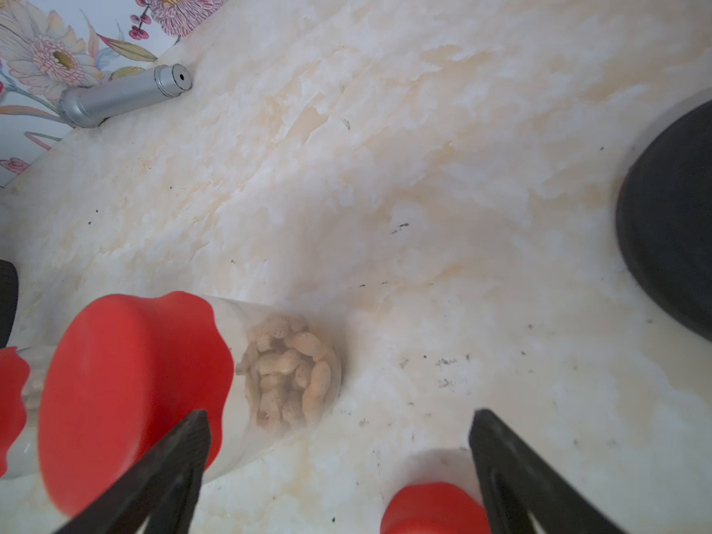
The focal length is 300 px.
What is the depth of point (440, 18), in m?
0.219
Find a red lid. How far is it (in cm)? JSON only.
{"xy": [142, 366], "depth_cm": 9.1}
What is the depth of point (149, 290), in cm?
30.9
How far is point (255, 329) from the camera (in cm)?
13.4
